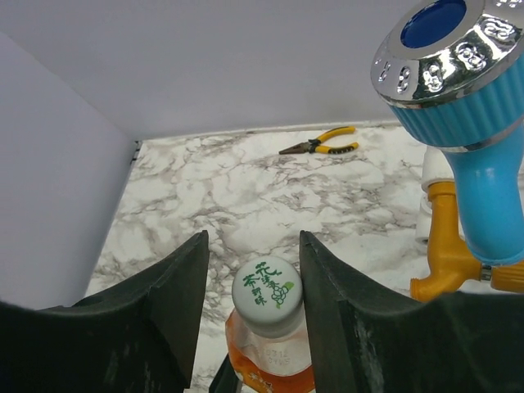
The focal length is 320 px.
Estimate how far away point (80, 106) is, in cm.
74.9
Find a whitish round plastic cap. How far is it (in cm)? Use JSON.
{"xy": [266, 291], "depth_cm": 12.5}
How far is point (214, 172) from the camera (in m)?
0.74
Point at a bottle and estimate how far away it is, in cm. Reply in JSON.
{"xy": [266, 331], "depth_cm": 12.3}
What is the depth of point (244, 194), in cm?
68.5
